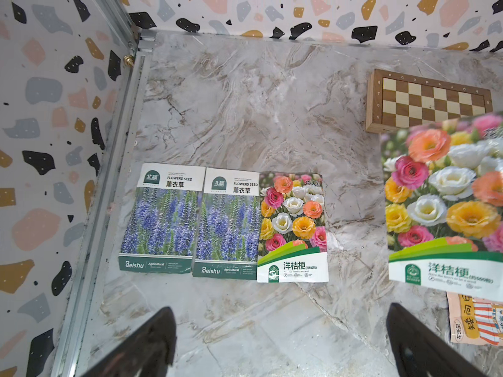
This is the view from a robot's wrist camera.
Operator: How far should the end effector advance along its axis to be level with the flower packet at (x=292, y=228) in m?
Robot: 0.234 m forward.
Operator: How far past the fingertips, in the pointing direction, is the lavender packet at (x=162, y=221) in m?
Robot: I'd say 0.231 m.
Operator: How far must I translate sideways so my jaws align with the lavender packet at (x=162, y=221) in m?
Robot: Approximately 0.196 m left.
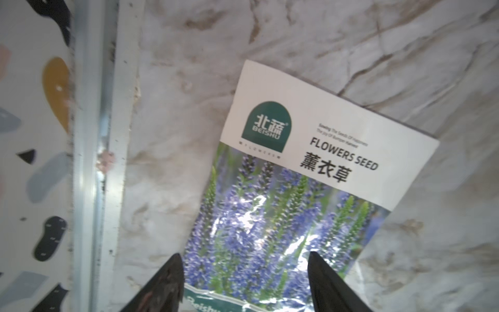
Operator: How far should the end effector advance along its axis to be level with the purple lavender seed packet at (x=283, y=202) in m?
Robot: 0.027 m forward.
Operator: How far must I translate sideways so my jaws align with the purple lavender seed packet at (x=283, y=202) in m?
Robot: Approximately 0.024 m right.
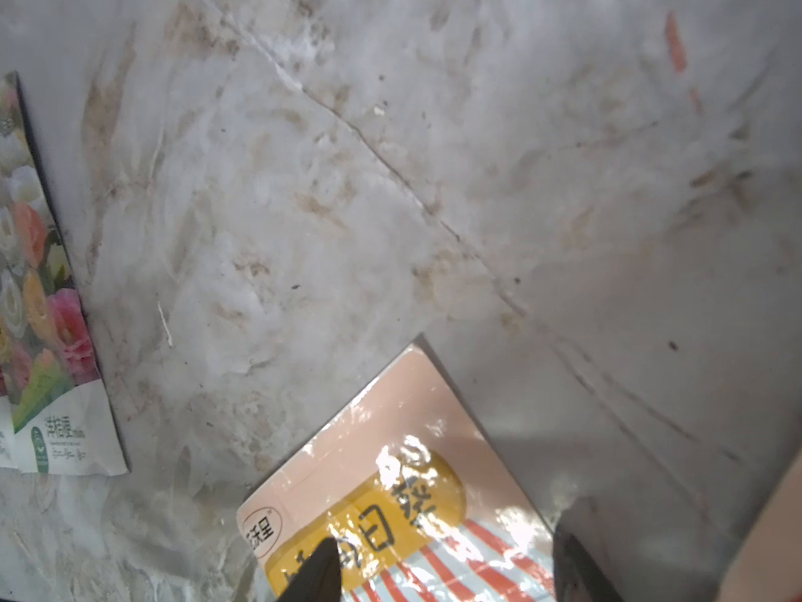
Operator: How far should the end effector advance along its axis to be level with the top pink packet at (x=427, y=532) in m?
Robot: 0.016 m forward.
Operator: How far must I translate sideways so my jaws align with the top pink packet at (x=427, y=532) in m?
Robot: Approximately 0.006 m left.
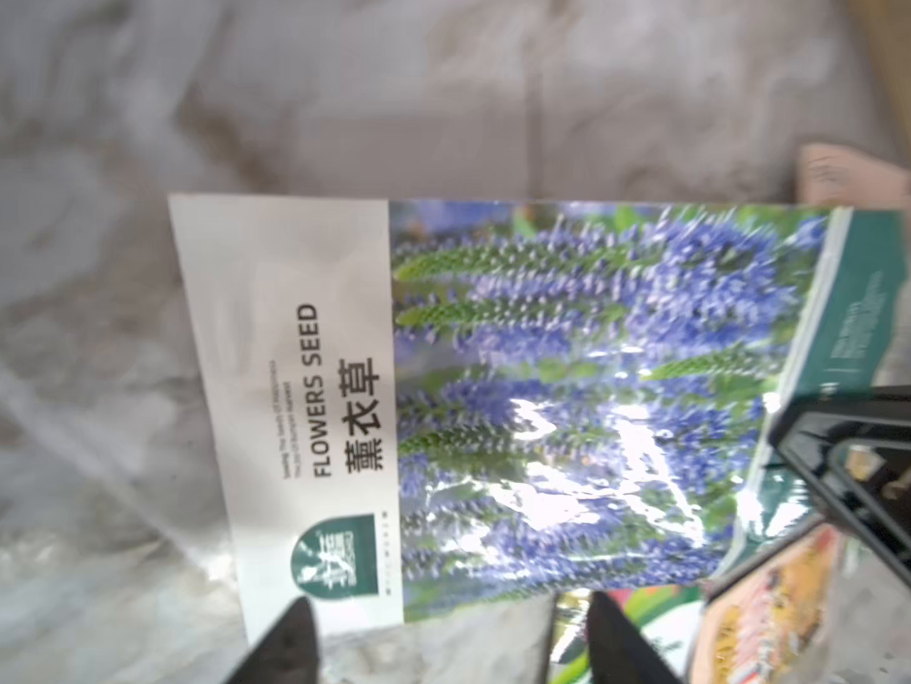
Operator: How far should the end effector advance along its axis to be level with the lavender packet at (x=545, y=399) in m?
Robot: 0.038 m forward.
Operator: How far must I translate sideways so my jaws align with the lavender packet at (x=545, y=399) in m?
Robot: Approximately 0.024 m right.
